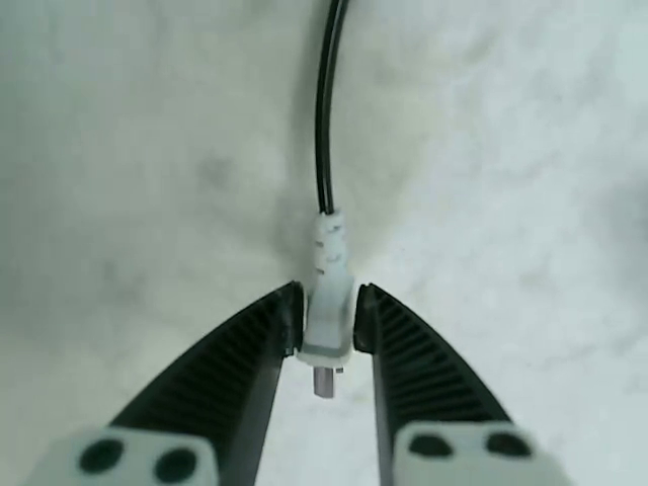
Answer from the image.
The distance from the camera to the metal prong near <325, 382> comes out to 13.4 cm.
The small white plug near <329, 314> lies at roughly 12.5 cm from the camera.
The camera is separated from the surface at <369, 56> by 10.5 cm.
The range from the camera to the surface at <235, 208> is 12.2 cm.
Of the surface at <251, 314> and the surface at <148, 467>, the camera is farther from the surface at <251, 314>.
